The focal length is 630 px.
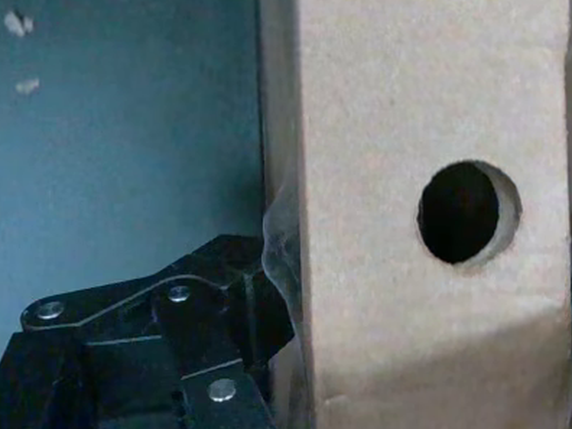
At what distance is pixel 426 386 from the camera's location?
11.1 cm

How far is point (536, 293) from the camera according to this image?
111 mm

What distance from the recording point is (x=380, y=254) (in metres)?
0.109

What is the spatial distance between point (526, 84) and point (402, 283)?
0.138 ft

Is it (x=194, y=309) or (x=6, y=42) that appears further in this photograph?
(x=6, y=42)

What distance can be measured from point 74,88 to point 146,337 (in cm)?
18.4

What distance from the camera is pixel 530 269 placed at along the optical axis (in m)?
0.111

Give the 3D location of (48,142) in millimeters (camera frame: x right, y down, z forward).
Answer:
(-94, -29, 268)

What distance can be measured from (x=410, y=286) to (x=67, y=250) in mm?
196

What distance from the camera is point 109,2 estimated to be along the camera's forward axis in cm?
26.7

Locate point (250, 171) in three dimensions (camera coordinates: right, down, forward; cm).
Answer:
(-1.4, -1.9, 28.1)

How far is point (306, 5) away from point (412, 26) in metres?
0.018

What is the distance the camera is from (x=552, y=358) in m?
0.113

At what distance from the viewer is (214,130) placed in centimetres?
27.8

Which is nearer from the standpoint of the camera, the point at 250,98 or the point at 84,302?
the point at 84,302

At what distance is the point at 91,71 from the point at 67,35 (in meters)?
0.017

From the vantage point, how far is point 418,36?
106 mm

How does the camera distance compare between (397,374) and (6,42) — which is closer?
(397,374)

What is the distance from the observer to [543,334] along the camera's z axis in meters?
0.112

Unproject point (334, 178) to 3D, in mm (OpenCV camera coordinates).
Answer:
(9, -6, 107)
